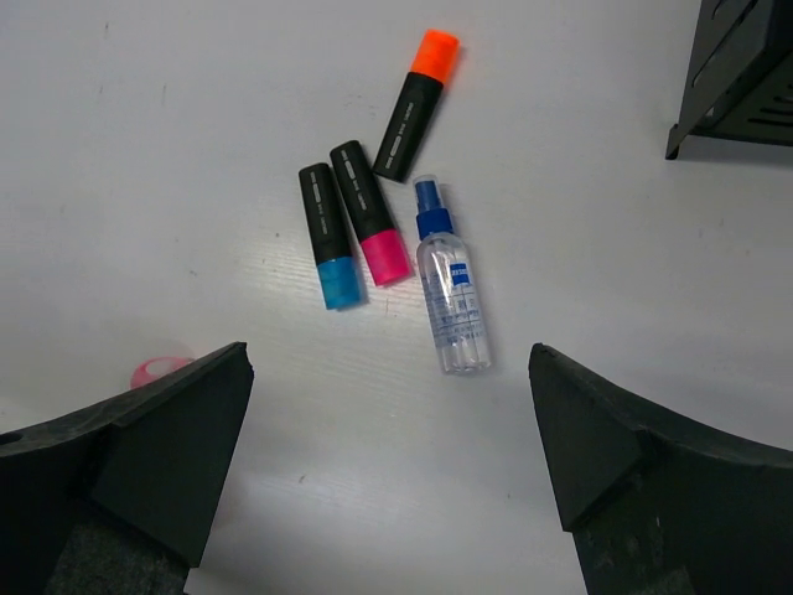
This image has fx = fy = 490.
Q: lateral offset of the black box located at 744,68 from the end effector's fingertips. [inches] right by 5.8
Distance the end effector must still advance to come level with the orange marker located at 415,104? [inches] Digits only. 9.0
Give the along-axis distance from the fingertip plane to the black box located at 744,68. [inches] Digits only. 4.8
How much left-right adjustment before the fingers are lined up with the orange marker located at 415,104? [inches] right by 0.4
